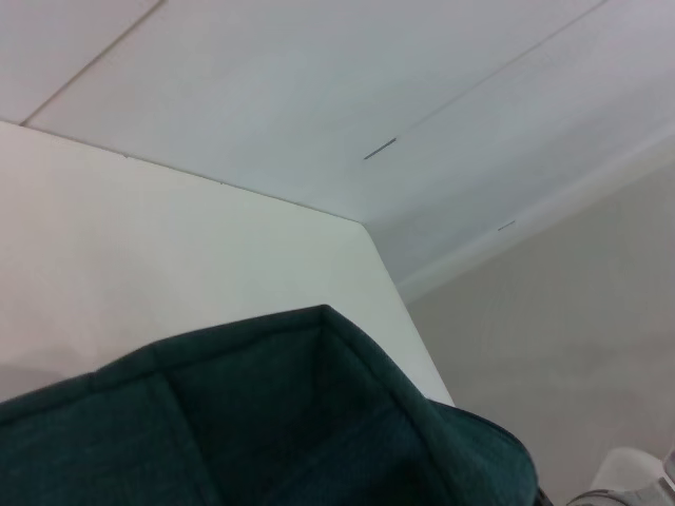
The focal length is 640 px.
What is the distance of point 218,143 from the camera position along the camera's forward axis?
56.9cm

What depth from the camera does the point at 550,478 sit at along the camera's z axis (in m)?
1.445

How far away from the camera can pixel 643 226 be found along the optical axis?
4.423ft

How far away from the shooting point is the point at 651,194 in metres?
1.340

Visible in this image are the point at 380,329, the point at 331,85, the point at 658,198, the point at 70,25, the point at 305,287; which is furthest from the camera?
the point at 658,198

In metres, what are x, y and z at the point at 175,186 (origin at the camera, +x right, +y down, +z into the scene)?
(-0.139, -0.062, 0.573)

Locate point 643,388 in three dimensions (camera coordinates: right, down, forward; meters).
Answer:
(0.655, 0.278, 1.361)

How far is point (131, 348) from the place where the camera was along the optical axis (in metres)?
0.428

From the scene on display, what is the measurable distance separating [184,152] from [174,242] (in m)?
0.086

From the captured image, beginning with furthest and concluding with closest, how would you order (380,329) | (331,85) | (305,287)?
(380,329) → (305,287) → (331,85)

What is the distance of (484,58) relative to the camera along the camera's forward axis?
0.607m

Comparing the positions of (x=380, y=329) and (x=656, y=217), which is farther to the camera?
(x=656, y=217)

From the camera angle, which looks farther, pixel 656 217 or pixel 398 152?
pixel 656 217

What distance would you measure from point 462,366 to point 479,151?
0.795 metres

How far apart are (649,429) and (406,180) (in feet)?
2.952

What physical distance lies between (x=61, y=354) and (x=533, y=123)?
0.645 m

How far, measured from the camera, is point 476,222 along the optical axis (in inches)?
46.24

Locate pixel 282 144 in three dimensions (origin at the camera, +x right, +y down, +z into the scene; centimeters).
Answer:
(-4.7, -10.7, 61.8)

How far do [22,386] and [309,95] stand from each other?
1.069 feet

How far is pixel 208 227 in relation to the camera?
585 mm

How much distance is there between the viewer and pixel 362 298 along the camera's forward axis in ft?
2.692

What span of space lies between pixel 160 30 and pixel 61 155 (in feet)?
0.407

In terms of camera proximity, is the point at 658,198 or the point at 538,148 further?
the point at 658,198
